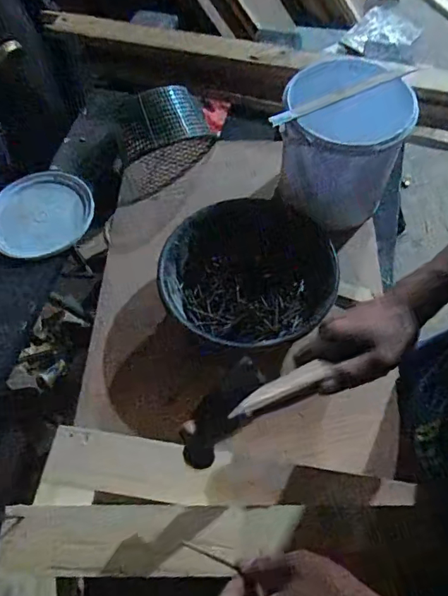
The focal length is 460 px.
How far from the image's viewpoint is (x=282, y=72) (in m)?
0.871

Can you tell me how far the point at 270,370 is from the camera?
0.651 metres

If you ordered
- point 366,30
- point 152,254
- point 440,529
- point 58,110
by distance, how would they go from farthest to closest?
1. point 366,30
2. point 58,110
3. point 152,254
4. point 440,529

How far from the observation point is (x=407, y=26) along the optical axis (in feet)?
6.680

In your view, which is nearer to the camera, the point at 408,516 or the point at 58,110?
the point at 408,516

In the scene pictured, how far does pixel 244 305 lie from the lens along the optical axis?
0.652 meters

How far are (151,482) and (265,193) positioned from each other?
531mm

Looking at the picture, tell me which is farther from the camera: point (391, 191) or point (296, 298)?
point (391, 191)

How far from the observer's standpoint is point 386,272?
28.79 inches

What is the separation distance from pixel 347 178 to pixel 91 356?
0.444m

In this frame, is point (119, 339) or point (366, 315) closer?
point (366, 315)

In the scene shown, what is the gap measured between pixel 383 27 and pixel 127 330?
2.008 metres

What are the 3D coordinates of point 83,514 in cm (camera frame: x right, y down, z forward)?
(-13.2, 20.4, 44.9)

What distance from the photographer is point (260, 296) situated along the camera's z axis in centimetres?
65.5

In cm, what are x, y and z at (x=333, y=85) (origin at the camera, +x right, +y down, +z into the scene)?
(16.3, -31.6, 67.3)

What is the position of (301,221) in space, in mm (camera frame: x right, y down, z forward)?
(117, -115, 694)

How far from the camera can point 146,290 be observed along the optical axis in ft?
2.372

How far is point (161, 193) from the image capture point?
81.6cm

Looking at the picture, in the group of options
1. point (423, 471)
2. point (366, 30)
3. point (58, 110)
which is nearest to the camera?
point (423, 471)

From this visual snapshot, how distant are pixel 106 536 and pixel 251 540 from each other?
0.436 ft

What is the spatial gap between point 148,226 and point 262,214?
20.4 centimetres

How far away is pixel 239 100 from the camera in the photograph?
0.890 metres

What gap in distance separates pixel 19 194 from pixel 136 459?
1.754ft
